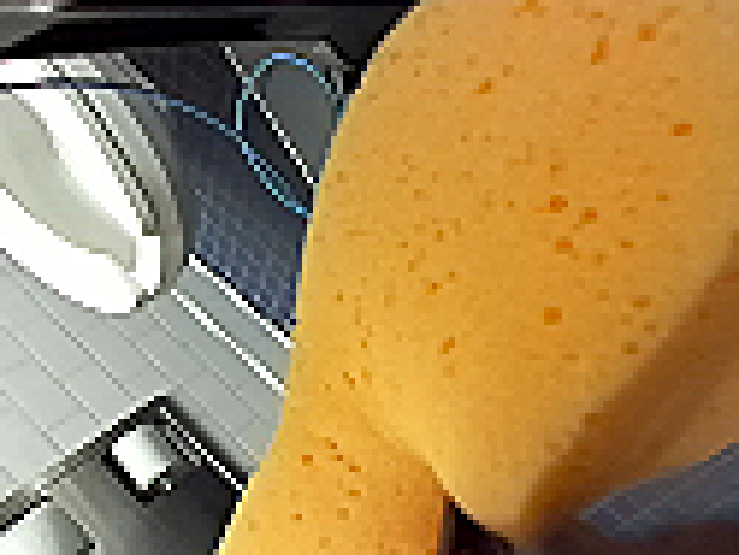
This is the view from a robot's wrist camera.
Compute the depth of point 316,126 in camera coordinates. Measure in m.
0.565 m
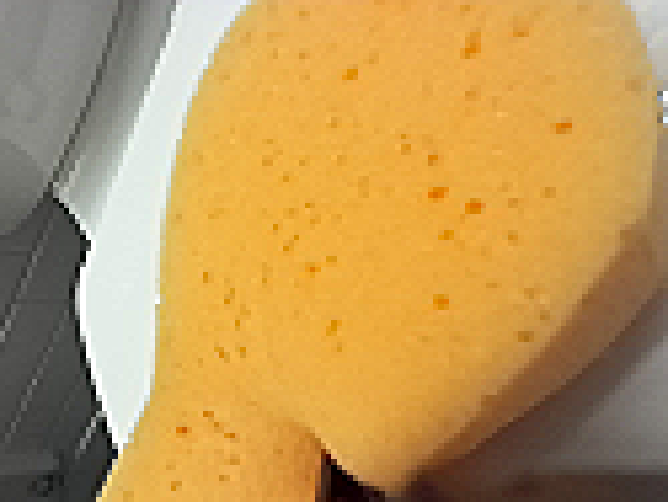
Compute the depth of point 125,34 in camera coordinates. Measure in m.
0.327 m
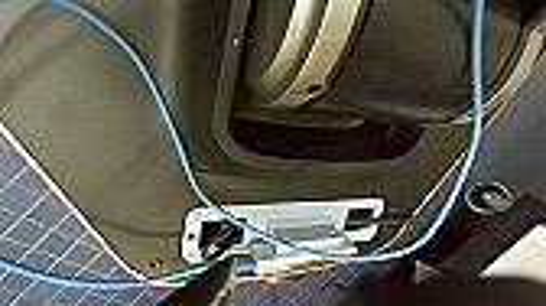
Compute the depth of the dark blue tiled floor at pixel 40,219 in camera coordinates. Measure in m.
0.518 m
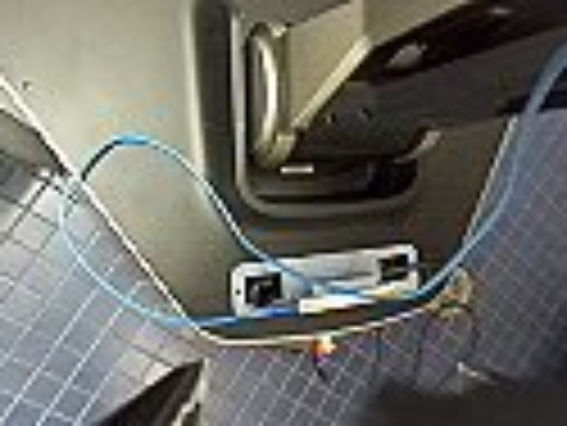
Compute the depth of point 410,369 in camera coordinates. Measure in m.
0.934 m
